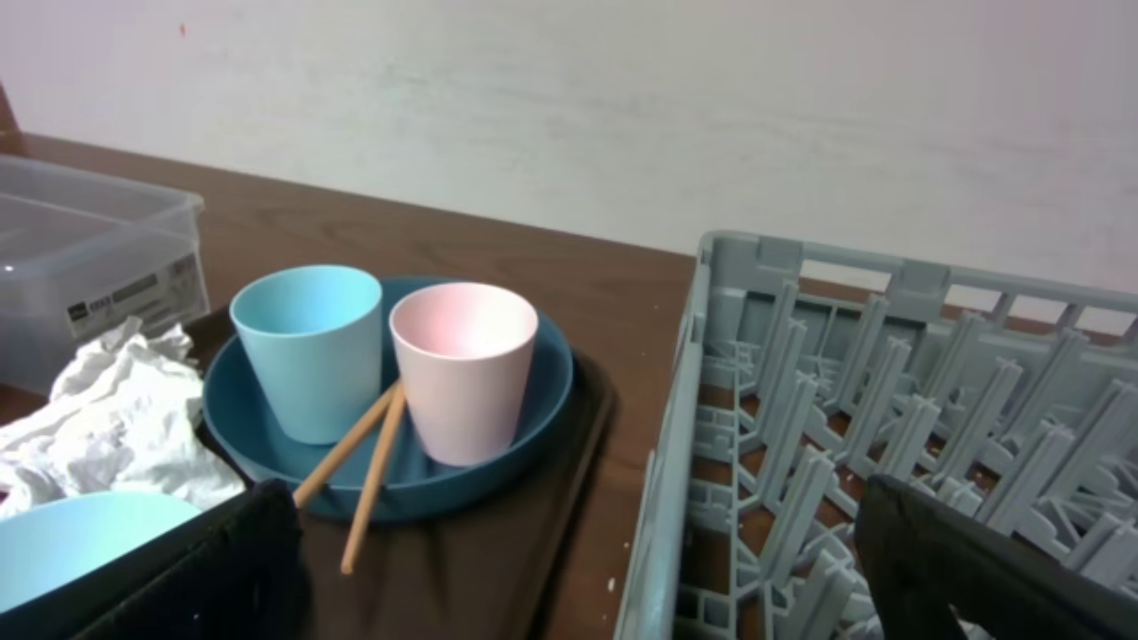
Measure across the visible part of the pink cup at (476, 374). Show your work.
True size ≈ 6.2 cm
Edges: (400, 374), (527, 374)
Size in the image = 527 - 400 = 127 px
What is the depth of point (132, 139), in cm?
76.6
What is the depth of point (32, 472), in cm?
25.2
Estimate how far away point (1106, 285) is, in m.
0.50
